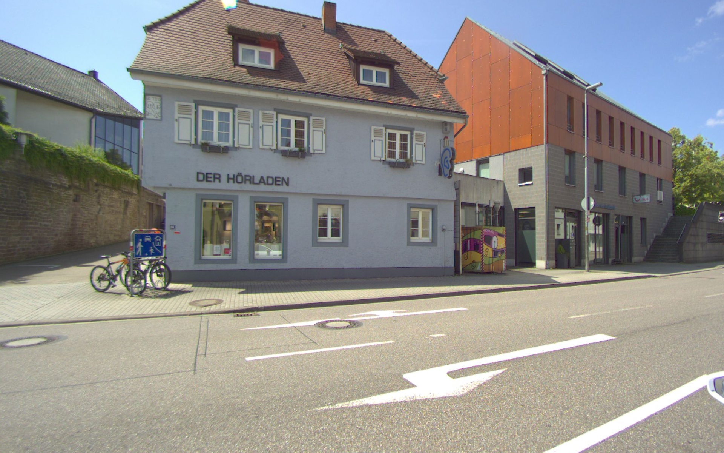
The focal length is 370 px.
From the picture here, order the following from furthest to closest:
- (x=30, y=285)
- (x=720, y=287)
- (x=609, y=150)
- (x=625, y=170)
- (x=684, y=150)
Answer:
(x=684, y=150)
(x=625, y=170)
(x=609, y=150)
(x=720, y=287)
(x=30, y=285)

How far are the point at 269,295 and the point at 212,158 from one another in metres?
4.69

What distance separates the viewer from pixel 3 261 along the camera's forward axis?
14.6 m

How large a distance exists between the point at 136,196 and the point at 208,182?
68.0 feet

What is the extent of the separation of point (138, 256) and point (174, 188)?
8.18 ft

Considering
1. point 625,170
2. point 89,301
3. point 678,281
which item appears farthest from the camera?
point 625,170

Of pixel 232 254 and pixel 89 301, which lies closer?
pixel 89 301

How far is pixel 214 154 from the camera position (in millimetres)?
11333

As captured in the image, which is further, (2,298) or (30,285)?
(30,285)

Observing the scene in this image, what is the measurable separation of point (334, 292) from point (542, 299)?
208 inches

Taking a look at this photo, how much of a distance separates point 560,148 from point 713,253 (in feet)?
69.5

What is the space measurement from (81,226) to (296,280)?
1604cm

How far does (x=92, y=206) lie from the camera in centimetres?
2161

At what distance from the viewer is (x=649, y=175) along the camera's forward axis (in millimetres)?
27195

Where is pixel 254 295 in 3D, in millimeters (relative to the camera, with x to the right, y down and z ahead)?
(-2776, 1596, 9368)

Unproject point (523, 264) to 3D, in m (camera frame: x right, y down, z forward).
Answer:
(8.29, 1.76, 19.34)

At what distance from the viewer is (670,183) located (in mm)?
34387

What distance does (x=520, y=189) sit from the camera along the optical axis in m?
19.6

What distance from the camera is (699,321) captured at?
6.67 meters

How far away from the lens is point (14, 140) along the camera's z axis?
15422 mm

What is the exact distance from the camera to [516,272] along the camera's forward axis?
15089 millimetres

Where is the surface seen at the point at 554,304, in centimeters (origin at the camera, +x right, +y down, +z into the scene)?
(430, 165, 844)

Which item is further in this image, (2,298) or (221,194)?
(221,194)
